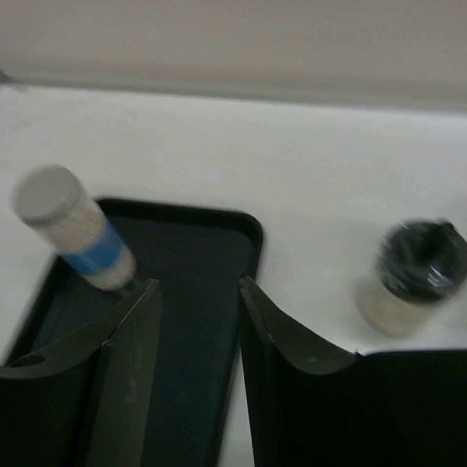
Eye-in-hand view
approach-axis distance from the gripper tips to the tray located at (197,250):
19.2 centimeters
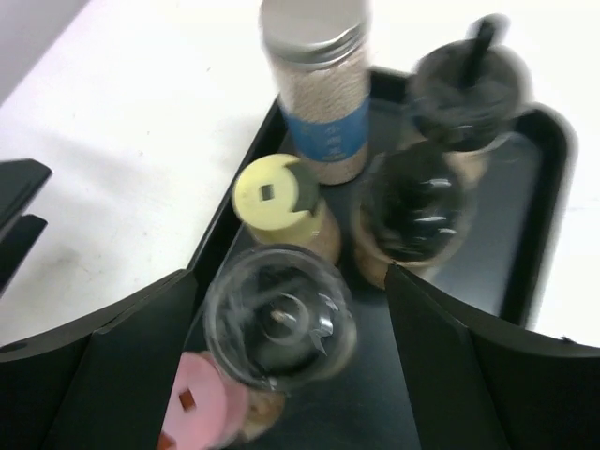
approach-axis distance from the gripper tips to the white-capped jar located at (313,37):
10.5 centimeters
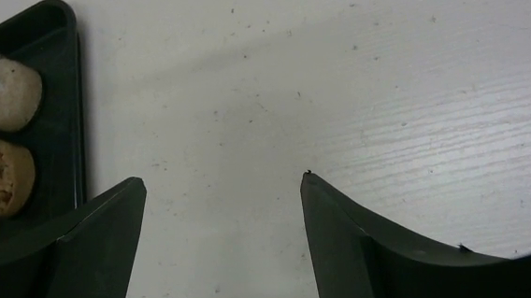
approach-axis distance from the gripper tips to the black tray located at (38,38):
21.7 centimeters
